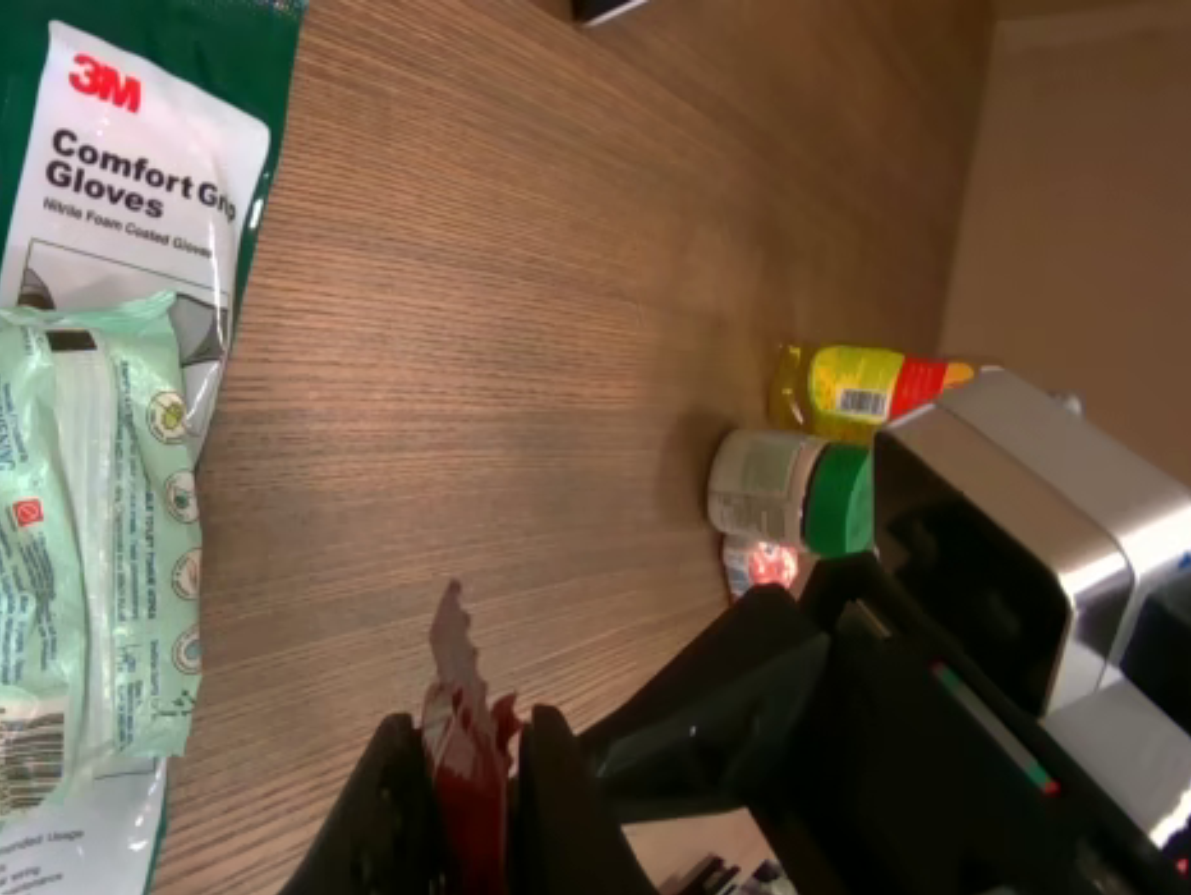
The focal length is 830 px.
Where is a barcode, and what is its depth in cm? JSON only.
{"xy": [26, 740], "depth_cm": 17.5}
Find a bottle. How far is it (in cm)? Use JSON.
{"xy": [788, 487], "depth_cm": 45.3}
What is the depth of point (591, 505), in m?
0.397
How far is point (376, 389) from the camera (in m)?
0.281
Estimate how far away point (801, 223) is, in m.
0.529
